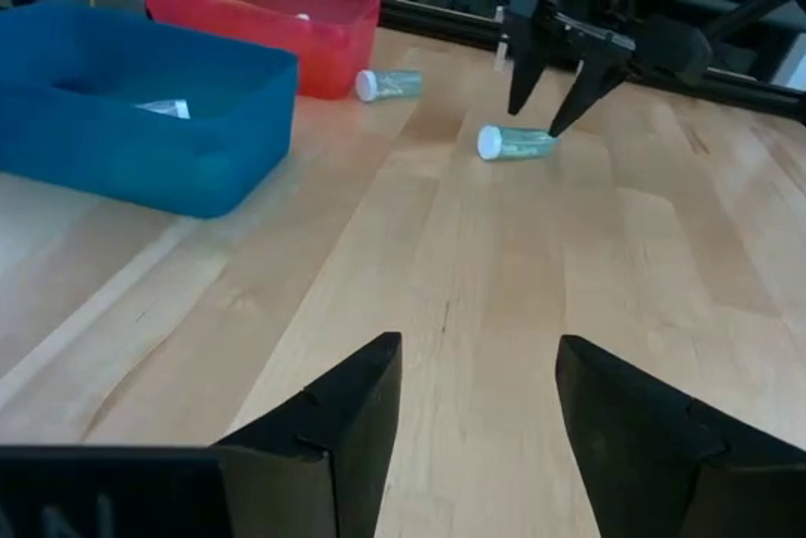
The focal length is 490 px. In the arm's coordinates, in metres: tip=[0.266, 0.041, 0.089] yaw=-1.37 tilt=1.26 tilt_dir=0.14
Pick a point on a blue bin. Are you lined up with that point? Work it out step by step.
Blue bin: at (60, 66)
Where the gripper would land if lowered straight down: below the picture
Offset right in the picture ≈ -0.276 m
Offset up in the picture ≈ 0.290 m
Picture right, in the arm's axes = (cos(yaw), sin(yaw)) = (cos(-1.37), sin(-1.37)) = (0.199, -0.980)
Picture up, in the arm's axes = (-sin(yaw), cos(yaw)) = (0.980, 0.199)
Move = offset right × picture right + offset up × picture up = -0.276 × (0.199, -0.980) + 0.290 × (0.980, 0.199) = (0.229, 0.328) m
New position = tip + move = (0.266, 0.041) + (0.229, 0.328) = (0.495, 0.369) m
Distance to move = √(0.229² + 0.328²) = 0.400 m
Lined up (within 0.02 m)? 0.400 ≥ 0.02, so no
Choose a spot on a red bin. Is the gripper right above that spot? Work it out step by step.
Red bin: at (324, 29)
Where the gripper would land if lowered straight down: below the picture
Offset right in the picture ≈ -0.103 m
Offset up in the picture ≈ 0.374 m
Picture right, in the arm's axes = (cos(yaw), sin(yaw)) = (cos(-1.37), sin(-1.37)) = (0.199, -0.980)
Picture up, in the arm's axes = (-sin(yaw), cos(yaw)) = (0.980, 0.199)
Move = offset right × picture right + offset up × picture up = -0.103 × (0.199, -0.980) + 0.374 × (0.980, 0.199) = (0.346, 0.175) m
New position = tip + move = (0.266, 0.041) + (0.346, 0.175) = (0.612, 0.216) m
Distance to move = √(0.346² + 0.175²) = 0.388 m
Lined up (within 0.02 m)? 0.388 ≥ 0.02, so no
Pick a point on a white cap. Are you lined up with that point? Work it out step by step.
White cap: at (367, 90)
Where the gripper would land if lowered straight down: below the picture
Offset right in the picture ≈ -0.064 m
Offset up in the picture ≈ 0.383 m
Picture right, in the arm's axes = (cos(yaw), sin(yaw)) = (cos(-1.37), sin(-1.37)) = (0.199, -0.980)
Picture up, in the arm's axes = (-sin(yaw), cos(yaw)) = (0.980, 0.199)
Move = offset right × picture right + offset up × picture up = -0.064 × (0.199, -0.980) + 0.383 × (0.980, 0.199) = (0.363, 0.139) m
New position = tip + move = (0.266, 0.041) + (0.363, 0.139) = (0.629, 0.180) m
Distance to move = √(0.363² + 0.139²) = 0.389 m
Lined up (within 0.02 m)? 0.389 ≥ 0.02, so no
